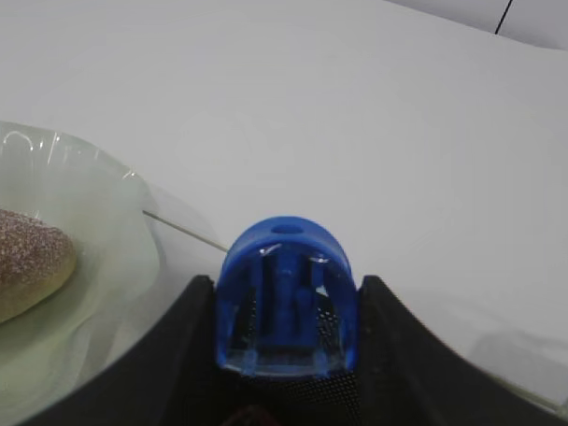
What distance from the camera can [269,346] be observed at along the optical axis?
4.43 inches

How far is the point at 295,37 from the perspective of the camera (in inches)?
23.21

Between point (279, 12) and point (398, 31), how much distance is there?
0.561ft

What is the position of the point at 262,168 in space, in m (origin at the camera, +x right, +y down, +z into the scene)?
(-0.019, -0.039, 0.403)

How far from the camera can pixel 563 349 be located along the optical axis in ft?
1.029

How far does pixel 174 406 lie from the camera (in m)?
0.074

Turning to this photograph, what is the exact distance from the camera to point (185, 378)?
0.270ft

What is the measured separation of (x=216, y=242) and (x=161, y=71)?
0.246 metres

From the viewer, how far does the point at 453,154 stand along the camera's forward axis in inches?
17.91

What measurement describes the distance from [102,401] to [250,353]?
47 mm

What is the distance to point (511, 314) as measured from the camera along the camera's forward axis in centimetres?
32.8

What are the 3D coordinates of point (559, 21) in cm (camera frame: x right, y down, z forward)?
(40.0, -27.8, 65.7)

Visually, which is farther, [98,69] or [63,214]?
[98,69]

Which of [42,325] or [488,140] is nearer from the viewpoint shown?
[42,325]

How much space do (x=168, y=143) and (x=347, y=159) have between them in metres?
0.164

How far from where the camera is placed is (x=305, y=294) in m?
0.112

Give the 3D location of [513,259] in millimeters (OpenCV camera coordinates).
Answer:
(181, 36, 365)

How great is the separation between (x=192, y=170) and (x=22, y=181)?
125 mm

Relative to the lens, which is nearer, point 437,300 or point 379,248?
point 437,300

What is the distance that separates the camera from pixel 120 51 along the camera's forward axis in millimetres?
509

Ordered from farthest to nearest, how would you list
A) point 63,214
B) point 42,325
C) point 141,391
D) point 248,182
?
point 248,182, point 63,214, point 42,325, point 141,391

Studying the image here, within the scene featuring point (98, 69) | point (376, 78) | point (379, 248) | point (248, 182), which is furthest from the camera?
point (376, 78)
